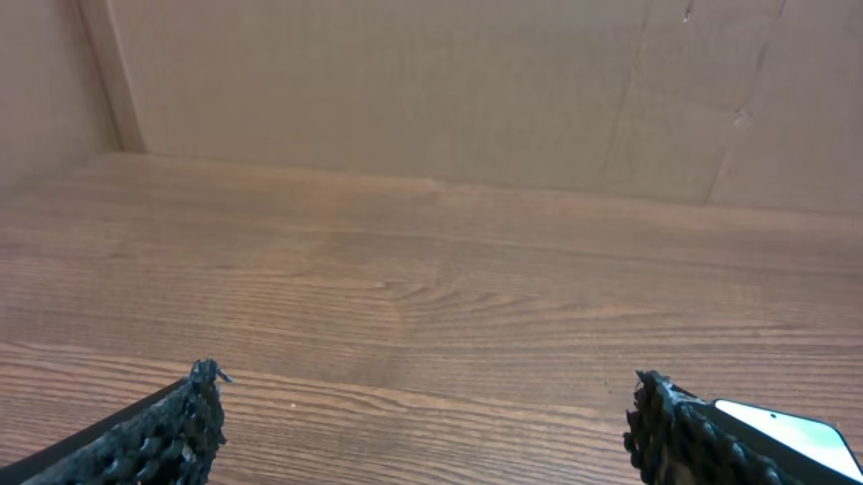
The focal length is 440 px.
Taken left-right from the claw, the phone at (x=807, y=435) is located 24 cm right.
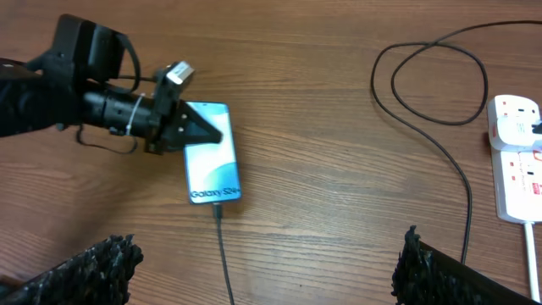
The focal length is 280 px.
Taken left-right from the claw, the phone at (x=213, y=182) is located 8 cm left.
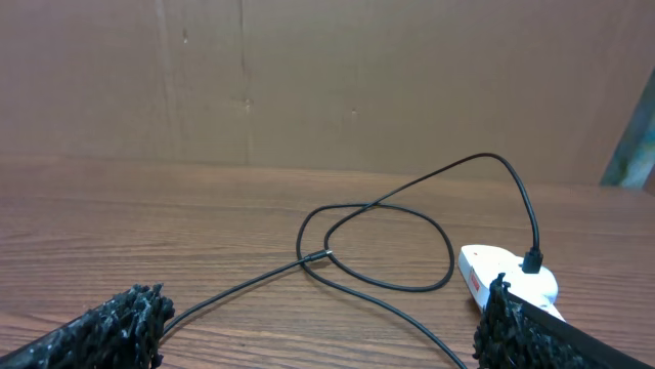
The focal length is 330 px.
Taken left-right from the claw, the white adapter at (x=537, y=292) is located 18 cm right.
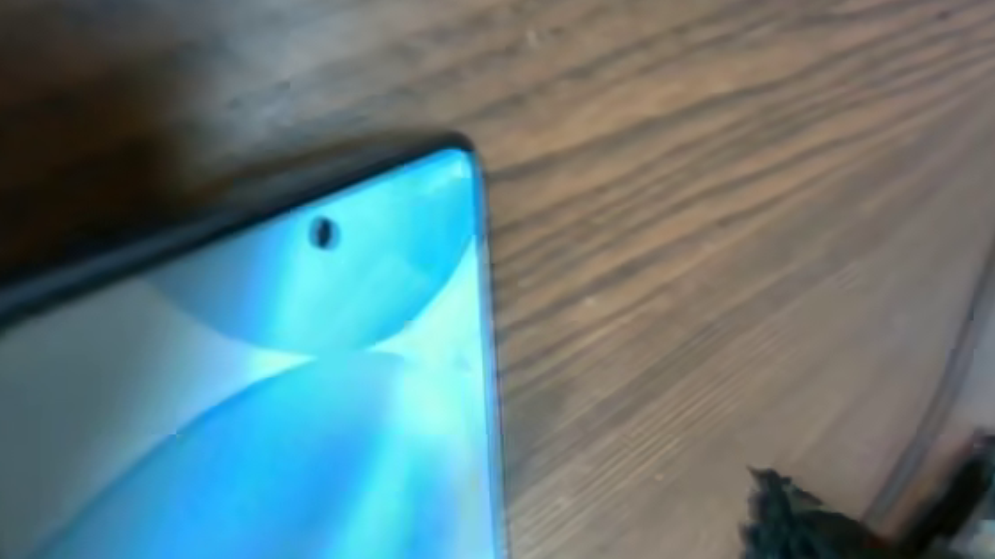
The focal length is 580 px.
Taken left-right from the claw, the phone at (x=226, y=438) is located 4 cm left.
